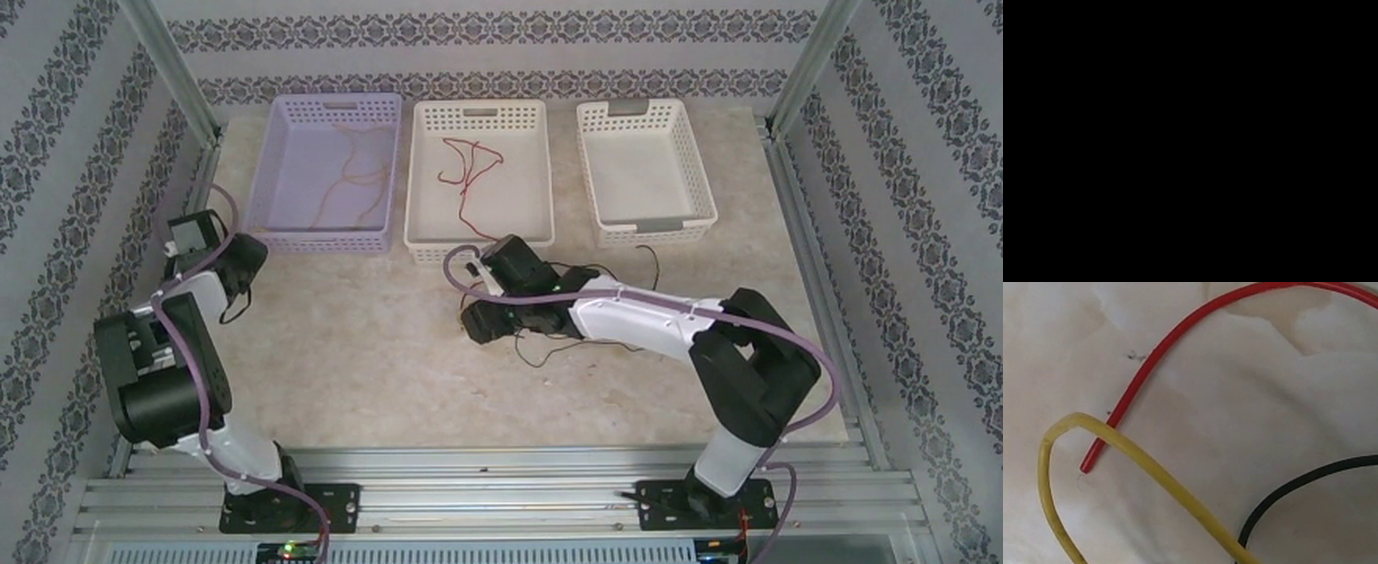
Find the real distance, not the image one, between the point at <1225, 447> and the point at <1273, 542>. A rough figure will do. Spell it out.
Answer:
three centimetres
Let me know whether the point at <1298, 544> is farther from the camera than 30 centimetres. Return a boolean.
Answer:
false
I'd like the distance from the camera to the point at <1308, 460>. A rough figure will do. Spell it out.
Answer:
fifteen centimetres
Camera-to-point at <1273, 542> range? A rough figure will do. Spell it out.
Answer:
fifteen centimetres
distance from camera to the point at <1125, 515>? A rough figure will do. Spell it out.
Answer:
sixteen centimetres
